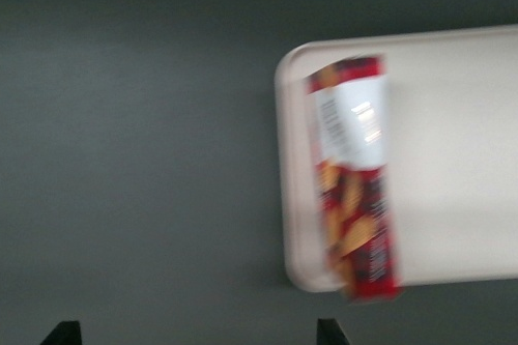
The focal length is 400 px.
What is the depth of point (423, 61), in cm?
42.0
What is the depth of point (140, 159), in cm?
44.4
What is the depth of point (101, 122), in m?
0.44
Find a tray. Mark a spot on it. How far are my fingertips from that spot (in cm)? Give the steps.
Where the fingertips would meet: pixel (196, 323), depth ≈ 16.3 cm
Tray: pixel (471, 148), depth ≈ 43.2 cm
Ahead = object depth - fingertip depth = 43.2 - 16.3 = 26.9 cm
Right of the fingertips ≈ 27.8 cm
Down from the fingertips ≈ -10.3 cm
Total distance = √(ahead² + right² + down²) = √(26.9² + 27.8² + (-10.3)²) = 40.0 cm
